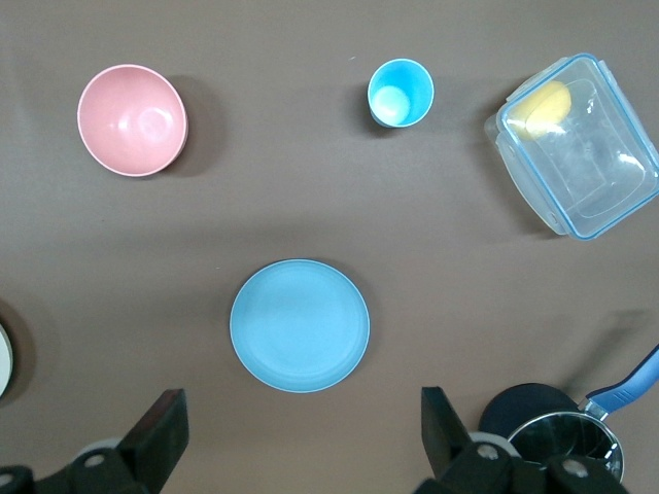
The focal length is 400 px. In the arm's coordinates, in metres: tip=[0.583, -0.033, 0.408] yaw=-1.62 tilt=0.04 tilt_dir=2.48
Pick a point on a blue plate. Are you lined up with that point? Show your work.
Blue plate: pixel (299, 324)
Spot straight below the gripper: (329, 246)
Offset right in the image ≈ -0.045 m
Offset up in the image ≈ -0.116 m
Image right, in the arm's axes = (cos(yaw), sin(yaw)) = (cos(-1.62), sin(-1.62)) = (-0.049, -0.999)
Image up, in the arm's axes = (-sin(yaw), cos(yaw)) = (0.999, -0.049)
Move = offset right · image right + offset up · image up = -0.045 · (-0.049, -0.999) + (-0.116) · (0.999, -0.049) = (-0.114, 0.051) m
New position = tip + move = (0.583, -0.033) + (-0.114, 0.051) = (0.469, 0.018) m
Length of the move = √((-0.114)² + 0.051²) = 0.125 m
Lined up (within 0.02 m)? 0.125 ≥ 0.02, so no
